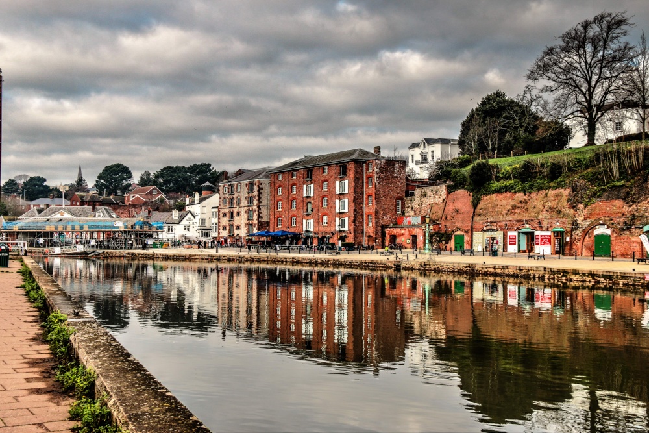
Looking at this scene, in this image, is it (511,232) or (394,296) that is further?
(511,232)

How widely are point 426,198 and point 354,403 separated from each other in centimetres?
4721

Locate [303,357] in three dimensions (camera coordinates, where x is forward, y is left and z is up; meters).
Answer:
(13.33, 0.52, -3.49)

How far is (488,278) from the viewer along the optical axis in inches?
1289

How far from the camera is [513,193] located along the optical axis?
152ft

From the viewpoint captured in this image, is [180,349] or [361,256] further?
[361,256]

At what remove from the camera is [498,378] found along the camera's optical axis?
11469 mm

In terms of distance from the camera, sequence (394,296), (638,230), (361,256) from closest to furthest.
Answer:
(394,296) < (638,230) < (361,256)

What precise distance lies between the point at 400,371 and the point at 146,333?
8.43 m

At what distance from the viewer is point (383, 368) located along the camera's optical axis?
1241 cm

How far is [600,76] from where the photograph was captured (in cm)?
4341

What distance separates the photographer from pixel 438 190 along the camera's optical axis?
178 ft

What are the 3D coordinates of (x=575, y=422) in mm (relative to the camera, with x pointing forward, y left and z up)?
(9008, -4212, -3457)

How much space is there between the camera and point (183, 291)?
28.5 metres

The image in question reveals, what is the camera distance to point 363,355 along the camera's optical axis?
13.6 m

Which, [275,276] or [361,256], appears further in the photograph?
[361,256]

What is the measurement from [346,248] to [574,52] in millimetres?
26819

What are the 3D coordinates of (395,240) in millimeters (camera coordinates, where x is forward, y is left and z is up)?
(55531, -7338, -2479)

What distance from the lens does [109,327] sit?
17.4 m

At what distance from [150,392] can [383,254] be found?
4167 centimetres

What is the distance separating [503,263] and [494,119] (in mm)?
38507

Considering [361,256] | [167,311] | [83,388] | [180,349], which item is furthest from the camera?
[361,256]

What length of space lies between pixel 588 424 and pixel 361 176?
164 feet
